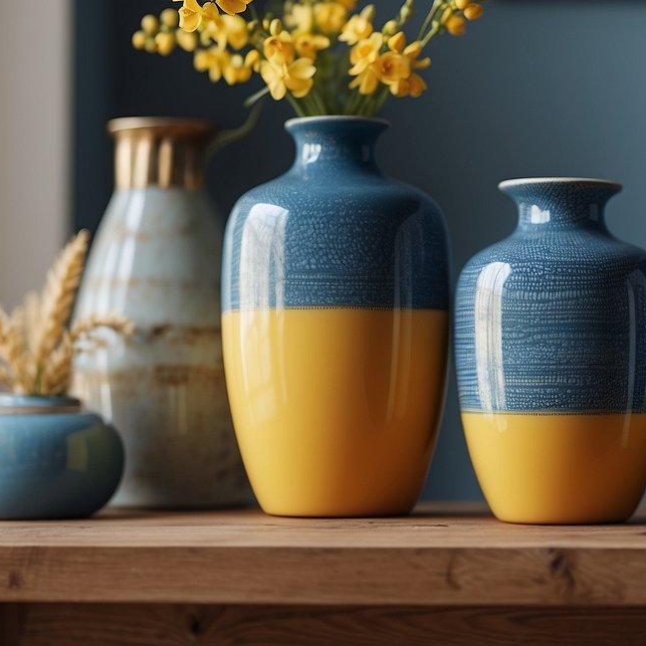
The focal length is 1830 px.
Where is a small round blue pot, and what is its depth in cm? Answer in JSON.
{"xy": [29, 460], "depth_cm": 130.3}
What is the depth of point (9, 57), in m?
1.55
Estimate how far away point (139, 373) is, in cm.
140.8
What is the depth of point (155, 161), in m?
1.46
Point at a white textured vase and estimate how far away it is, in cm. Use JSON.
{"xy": [165, 321], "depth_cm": 141.9}
